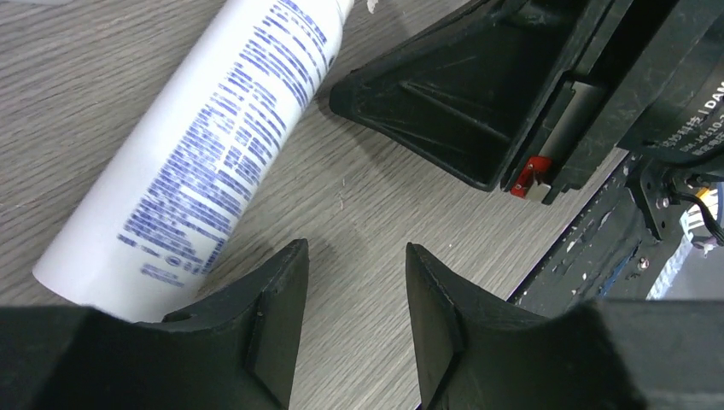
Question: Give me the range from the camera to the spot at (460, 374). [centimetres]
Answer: approximately 6.6 centimetres

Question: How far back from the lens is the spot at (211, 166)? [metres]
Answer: approximately 0.110 metres

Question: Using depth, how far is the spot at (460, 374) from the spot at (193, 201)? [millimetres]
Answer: approximately 85 millimetres

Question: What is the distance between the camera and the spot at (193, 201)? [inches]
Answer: approximately 4.2 inches

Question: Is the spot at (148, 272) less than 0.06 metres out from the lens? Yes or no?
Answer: no

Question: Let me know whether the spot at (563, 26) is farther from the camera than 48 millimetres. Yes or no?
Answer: yes

